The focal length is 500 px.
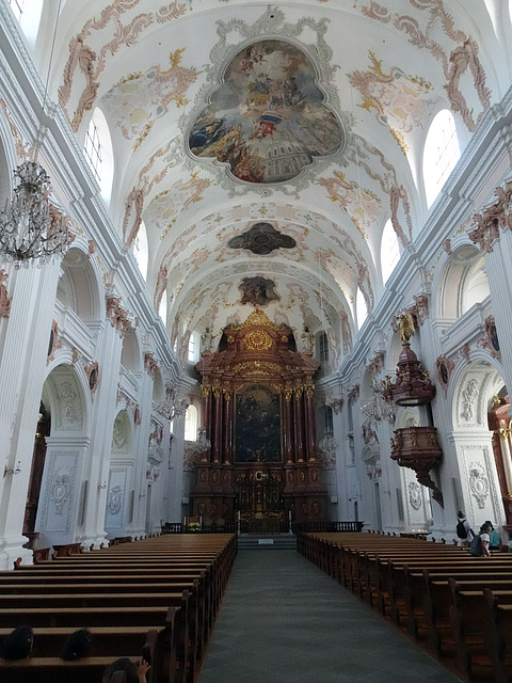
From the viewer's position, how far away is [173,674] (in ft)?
10.7

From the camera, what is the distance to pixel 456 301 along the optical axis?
13.9 meters

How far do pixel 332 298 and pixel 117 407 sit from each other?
1403 centimetres

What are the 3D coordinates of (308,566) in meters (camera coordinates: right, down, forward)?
(1.49, 6.35, 14.10)

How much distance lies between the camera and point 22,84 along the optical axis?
343 inches

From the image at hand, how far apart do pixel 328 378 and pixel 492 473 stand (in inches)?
592

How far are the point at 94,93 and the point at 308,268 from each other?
14.8m

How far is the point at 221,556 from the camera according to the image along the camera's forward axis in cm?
884

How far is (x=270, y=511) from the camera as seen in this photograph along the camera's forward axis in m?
25.4

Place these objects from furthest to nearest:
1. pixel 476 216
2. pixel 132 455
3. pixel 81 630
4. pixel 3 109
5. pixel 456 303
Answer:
pixel 132 455, pixel 456 303, pixel 476 216, pixel 3 109, pixel 81 630

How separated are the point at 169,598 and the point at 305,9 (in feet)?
44.4

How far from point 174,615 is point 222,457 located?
23898 mm

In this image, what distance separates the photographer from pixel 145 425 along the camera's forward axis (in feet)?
59.6

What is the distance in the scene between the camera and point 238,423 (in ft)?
91.3

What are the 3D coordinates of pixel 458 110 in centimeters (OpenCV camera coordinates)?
(489, -558, 1206)

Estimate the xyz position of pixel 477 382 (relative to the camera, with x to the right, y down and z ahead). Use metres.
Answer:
(5.75, 1.07, 12.97)

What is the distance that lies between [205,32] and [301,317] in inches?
712

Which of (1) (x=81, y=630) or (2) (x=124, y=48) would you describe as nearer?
(1) (x=81, y=630)

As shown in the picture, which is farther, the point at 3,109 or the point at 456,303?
the point at 456,303

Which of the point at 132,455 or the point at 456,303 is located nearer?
the point at 456,303

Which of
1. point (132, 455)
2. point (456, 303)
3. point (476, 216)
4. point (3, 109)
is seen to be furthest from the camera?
point (132, 455)

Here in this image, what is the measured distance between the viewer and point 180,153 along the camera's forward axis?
53.4 ft

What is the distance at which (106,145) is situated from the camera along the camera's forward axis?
14180mm
